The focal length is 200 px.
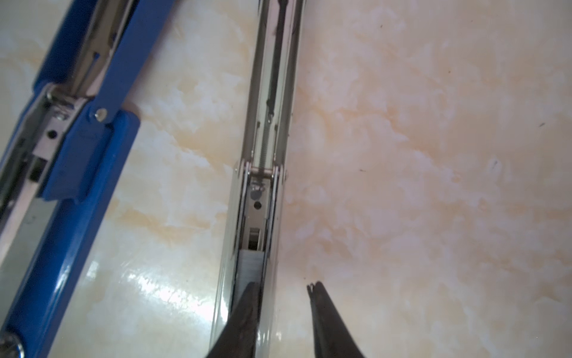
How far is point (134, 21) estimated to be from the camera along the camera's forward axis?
9.1 cm

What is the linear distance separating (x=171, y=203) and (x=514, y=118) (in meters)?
0.240

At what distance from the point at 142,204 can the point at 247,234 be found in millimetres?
68

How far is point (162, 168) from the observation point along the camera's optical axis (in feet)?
0.383

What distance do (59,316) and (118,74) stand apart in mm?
127

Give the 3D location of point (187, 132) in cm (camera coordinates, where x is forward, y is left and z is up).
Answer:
(11.8, 5.7, 2.5)

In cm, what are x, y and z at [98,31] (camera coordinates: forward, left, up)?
(9.0, 8.4, 6.2)

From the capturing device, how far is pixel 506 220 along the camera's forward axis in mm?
146

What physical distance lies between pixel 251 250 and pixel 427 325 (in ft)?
0.457

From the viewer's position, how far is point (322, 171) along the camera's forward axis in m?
0.128

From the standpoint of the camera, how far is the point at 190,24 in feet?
0.382

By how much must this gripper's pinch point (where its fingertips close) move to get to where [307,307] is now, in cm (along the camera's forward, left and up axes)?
(3.5, -1.6, -2.7)

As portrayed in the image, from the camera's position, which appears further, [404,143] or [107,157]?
[404,143]

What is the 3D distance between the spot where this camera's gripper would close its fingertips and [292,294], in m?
0.039

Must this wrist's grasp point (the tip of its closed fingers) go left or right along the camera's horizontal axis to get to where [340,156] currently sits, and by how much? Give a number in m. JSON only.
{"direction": "right", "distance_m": 0.037}

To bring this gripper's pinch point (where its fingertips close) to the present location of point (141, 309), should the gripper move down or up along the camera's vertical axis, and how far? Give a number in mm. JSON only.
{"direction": "down", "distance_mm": 21}

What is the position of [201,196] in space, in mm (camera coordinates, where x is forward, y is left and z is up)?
(120, 49, -10)

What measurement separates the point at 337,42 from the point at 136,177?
0.472 feet

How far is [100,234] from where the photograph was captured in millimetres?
114

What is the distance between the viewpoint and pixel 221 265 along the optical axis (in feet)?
0.401

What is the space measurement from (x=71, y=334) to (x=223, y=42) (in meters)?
0.180

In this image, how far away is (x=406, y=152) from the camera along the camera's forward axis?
0.135 meters

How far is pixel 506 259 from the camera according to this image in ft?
0.482

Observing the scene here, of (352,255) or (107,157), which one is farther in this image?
(352,255)

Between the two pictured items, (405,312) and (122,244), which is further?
(405,312)
